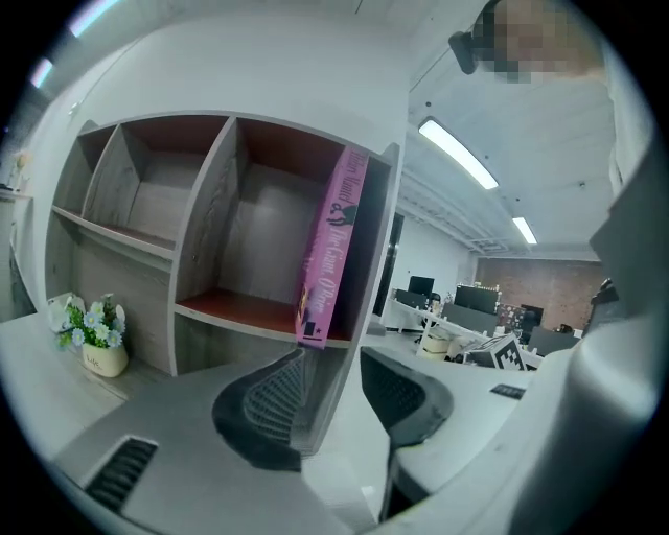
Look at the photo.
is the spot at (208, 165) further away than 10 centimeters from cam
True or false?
true

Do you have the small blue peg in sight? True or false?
false

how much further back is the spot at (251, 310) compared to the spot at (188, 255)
5.7 centimeters

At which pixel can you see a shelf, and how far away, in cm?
(208, 226), 19.8 centimeters

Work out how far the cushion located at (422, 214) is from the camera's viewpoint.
not in this picture

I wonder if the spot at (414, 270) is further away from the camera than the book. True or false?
true

